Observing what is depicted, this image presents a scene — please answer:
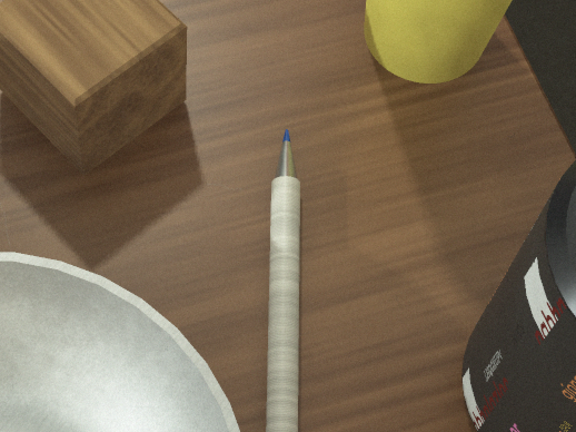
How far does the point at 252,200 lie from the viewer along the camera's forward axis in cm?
43.2

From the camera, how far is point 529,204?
1.445 feet

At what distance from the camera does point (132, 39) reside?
0.401m

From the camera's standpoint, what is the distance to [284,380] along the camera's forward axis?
15.42 inches

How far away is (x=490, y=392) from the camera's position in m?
0.373

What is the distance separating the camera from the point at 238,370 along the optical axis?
0.403 m

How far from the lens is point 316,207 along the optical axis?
0.433 metres

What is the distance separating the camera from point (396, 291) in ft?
1.380
